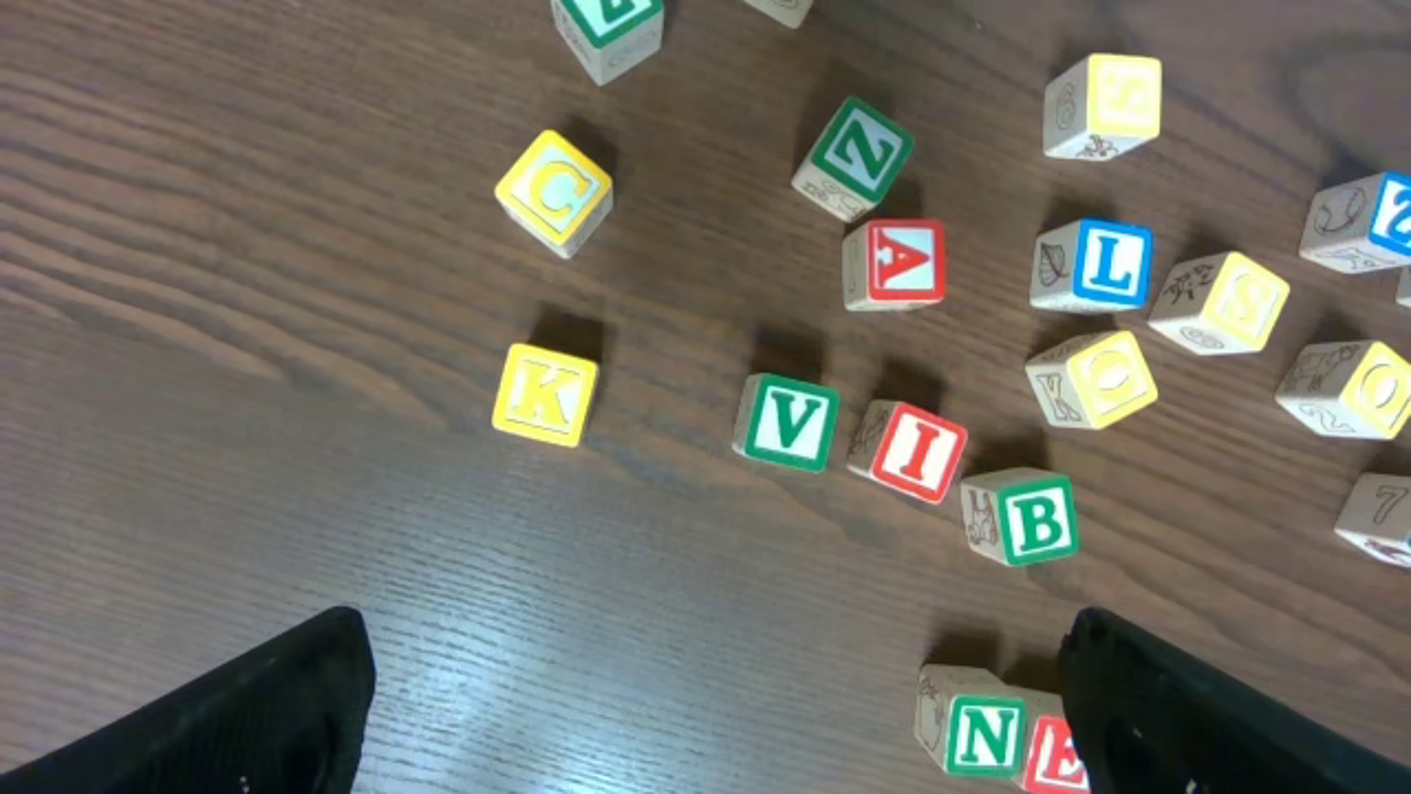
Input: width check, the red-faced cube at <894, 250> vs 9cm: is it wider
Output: No.
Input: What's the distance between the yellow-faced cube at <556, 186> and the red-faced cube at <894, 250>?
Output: 12.0cm.
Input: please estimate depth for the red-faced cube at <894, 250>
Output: 25.7cm.
